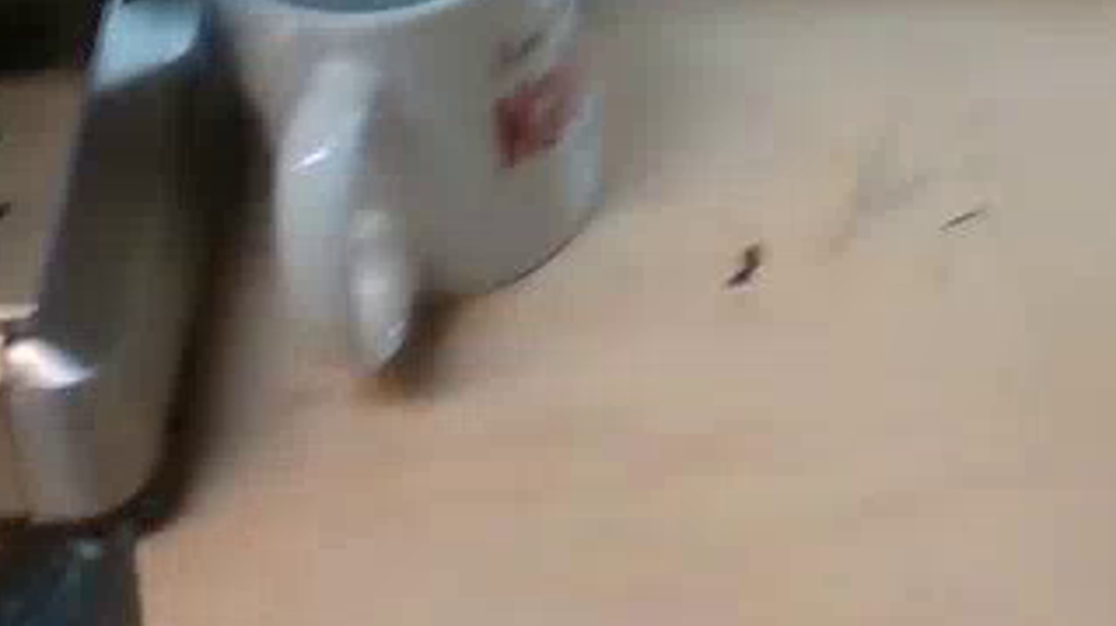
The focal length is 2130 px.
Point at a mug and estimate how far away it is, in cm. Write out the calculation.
Location: (414, 75)
Edges: (256, 114), (577, 28)
Apparent size = sqrt((577 - 256)**2 + (114 - 28)**2) = 332 px
Actual size ~ 7.6 cm
Distance = focal length * actual size / apparent size = 2130 * 7.6 / 332 = 48.8 cm
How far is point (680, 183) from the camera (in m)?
0.54
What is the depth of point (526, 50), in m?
0.48
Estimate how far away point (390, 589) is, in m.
0.46
